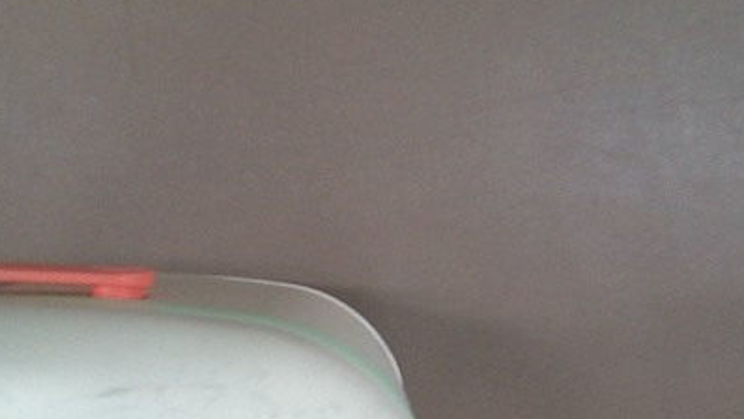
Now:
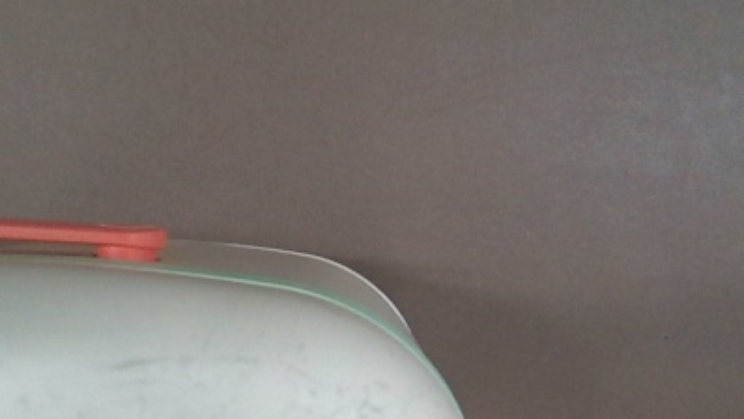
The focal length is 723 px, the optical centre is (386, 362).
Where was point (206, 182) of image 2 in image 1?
[202, 219]
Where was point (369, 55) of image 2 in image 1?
[350, 98]
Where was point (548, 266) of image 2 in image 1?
[524, 291]
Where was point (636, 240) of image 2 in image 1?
[607, 265]
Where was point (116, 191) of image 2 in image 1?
[119, 229]
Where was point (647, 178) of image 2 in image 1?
[616, 206]
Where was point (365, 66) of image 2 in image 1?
[347, 109]
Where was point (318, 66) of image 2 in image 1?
[304, 110]
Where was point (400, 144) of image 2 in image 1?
[382, 180]
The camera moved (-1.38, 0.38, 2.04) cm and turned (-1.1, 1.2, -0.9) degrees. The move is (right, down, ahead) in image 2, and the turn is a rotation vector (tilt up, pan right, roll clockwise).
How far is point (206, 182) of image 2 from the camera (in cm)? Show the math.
Same point in image 1: (202, 219)
Lens distortion: small
Corrected for the turn = (202, 219) rotated by (1.1, -1.2, 0.9) degrees = (187, 201)
Shift in x = 187 - 206 = -19 px
Pixels from centre = 187 - 386 = -199 px
Depth = (focal length * move right - pixels from centre * move ahead) / shift = (723 * (-1.38) - (-199) * 2.04) / (-19) = (-997.74 - (-405.96)) / (-19) = -591.78 / (-19) = 31.1 cm
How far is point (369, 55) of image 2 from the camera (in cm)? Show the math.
Same point in image 1: (350, 98)
Lens distortion: small
Corrected for the turn = (350, 98) rotated by (1.1, -1.2, 0.9) degrees = (339, 81)
Shift in x = 339 - 369 = -30 px
Pixels from centre = 339 - 386 = -47 px
Depth = (focal length * move right - pixels from centre * move ahead) / shift = (723 * (-1.38) - (-47) * 2.04) / (-30) = (-997.74 - (-95.88)) / (-30) = -901.86 / (-30) = 30.1 cm
